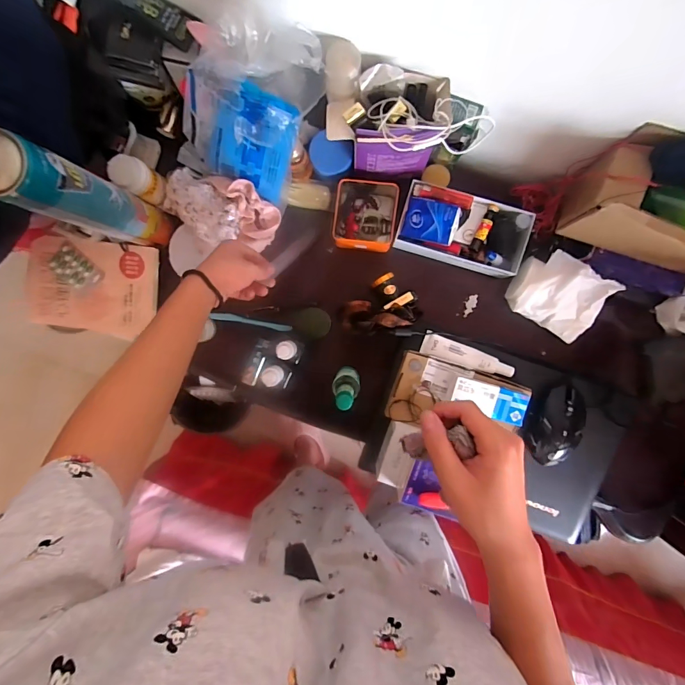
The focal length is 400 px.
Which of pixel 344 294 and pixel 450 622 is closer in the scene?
pixel 450 622

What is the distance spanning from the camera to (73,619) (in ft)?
0.693

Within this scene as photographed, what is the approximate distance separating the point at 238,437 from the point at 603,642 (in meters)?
1.167

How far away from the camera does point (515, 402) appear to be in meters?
0.606

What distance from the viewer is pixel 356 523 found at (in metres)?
0.605

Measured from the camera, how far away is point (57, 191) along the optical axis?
0.422 metres

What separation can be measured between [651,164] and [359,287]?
40.3 cm

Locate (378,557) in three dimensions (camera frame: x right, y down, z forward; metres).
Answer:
(0.044, 0.266, 0.490)

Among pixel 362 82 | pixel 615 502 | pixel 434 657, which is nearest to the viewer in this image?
pixel 434 657

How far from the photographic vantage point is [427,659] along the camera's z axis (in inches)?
11.20

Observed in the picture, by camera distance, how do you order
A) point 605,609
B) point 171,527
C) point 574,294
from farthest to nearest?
point 605,609, point 171,527, point 574,294

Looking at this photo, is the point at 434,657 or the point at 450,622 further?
the point at 450,622

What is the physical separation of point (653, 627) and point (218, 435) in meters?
1.344

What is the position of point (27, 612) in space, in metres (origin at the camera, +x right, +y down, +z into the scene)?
(-0.168, 0.144, 0.212)

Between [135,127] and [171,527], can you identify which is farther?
[171,527]

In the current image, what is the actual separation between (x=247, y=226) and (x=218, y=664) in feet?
1.775

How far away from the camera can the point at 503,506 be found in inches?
12.11

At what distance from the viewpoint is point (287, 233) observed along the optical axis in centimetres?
65.9

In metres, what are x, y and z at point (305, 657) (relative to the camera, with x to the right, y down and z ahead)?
(-0.025, 0.211, 0.266)

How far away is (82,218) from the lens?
0.471 meters

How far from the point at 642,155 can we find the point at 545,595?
466 mm

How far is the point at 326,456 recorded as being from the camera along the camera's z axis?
138.0 centimetres

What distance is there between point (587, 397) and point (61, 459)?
27.15 inches
